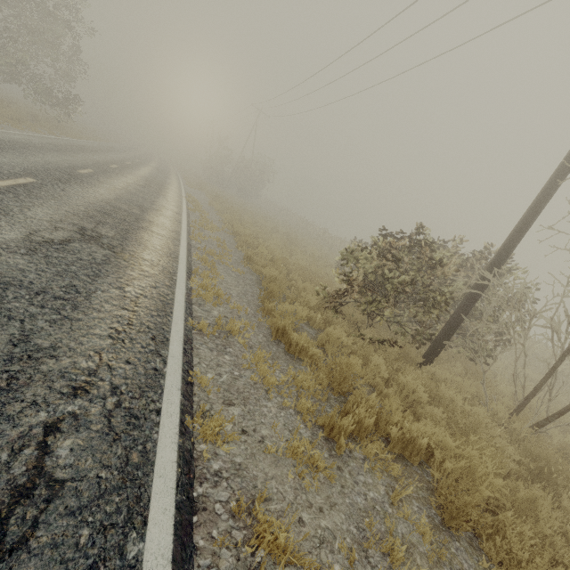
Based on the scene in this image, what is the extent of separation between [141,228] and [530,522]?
8.68 m

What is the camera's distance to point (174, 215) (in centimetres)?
1043

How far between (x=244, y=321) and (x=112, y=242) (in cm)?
299

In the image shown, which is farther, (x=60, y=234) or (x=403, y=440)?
(x=60, y=234)

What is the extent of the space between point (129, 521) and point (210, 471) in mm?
744

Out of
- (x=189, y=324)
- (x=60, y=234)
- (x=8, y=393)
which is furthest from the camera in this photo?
(x=60, y=234)

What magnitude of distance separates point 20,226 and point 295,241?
1475 centimetres

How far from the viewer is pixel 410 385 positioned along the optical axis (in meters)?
5.01

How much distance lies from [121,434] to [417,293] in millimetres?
6427

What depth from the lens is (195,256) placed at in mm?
7371

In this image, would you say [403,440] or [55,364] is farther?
[403,440]

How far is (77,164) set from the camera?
11.1 meters

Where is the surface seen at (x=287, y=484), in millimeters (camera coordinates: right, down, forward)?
(21, 1854, 2643)

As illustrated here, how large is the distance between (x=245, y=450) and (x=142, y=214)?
7.83m

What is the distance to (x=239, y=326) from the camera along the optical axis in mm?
4645

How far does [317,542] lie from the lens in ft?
7.51

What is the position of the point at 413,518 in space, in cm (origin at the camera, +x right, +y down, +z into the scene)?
(129, 234, 285)

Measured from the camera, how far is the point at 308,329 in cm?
639

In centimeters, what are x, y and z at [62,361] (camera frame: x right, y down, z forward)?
(-200, 68, 256)

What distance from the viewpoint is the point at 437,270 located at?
656 centimetres

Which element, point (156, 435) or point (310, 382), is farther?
point (310, 382)

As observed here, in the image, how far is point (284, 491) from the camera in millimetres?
2574

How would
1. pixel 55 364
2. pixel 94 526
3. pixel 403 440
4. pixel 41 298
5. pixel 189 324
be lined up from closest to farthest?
pixel 94 526 < pixel 55 364 < pixel 41 298 < pixel 403 440 < pixel 189 324
